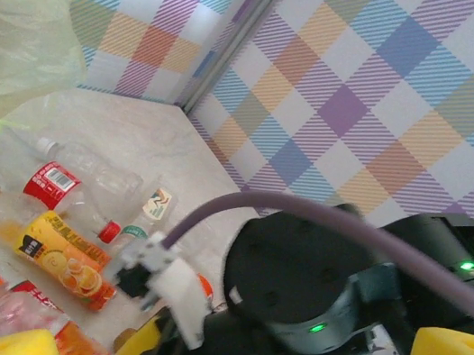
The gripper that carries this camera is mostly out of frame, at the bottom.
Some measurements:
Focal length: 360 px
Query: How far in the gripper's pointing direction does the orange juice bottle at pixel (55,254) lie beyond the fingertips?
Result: 10.7 inches
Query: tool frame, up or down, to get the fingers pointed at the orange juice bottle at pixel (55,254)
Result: down
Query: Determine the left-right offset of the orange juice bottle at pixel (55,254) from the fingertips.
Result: 7.8 inches left
